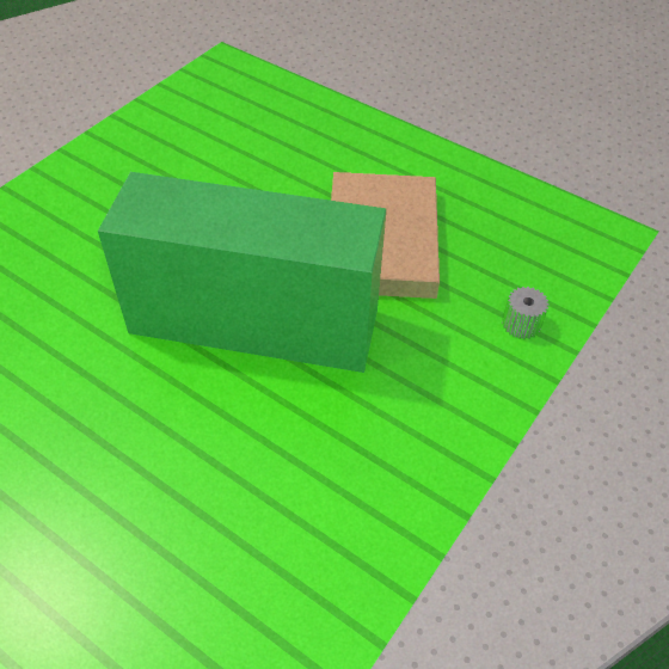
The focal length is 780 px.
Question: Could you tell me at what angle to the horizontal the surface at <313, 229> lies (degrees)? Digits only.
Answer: 0

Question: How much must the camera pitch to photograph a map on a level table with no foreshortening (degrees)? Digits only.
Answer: 39

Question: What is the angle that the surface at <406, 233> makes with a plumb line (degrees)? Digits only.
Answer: 90

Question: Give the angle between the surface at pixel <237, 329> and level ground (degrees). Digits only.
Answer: 90

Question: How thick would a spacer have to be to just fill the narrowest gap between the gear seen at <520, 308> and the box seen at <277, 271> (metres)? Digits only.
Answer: 0.085

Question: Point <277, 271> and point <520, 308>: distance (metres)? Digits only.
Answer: 0.168

